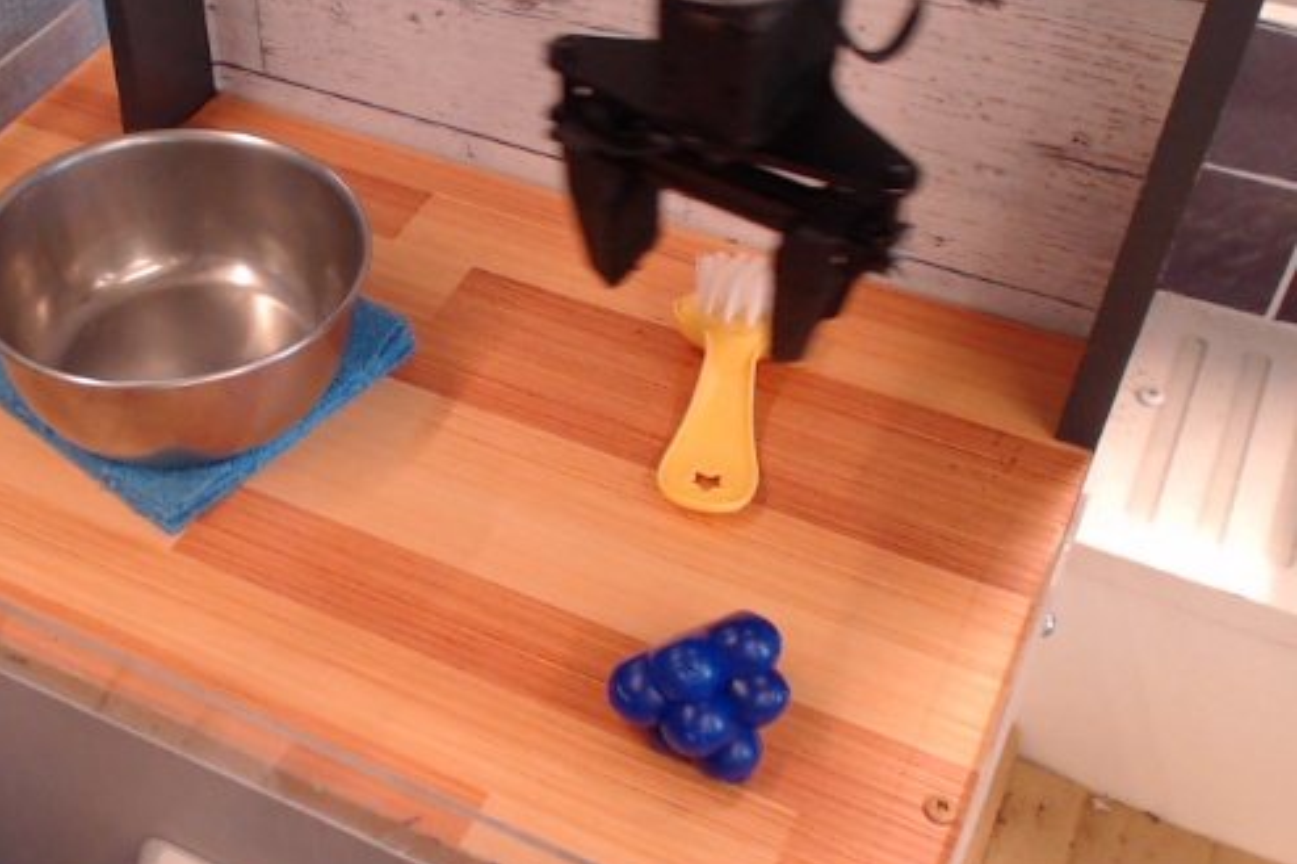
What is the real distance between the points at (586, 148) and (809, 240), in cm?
6.6
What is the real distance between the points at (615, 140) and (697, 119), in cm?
3.5
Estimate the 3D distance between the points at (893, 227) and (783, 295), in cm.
3.3
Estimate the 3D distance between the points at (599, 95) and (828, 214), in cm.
7.2
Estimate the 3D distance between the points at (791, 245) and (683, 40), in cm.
5.7
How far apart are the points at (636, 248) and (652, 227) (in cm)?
0.8
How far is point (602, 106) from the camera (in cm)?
41.9
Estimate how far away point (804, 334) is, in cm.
41.3
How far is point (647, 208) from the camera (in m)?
0.45
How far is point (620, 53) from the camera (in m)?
0.42
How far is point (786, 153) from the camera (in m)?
0.38
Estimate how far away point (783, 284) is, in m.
0.40
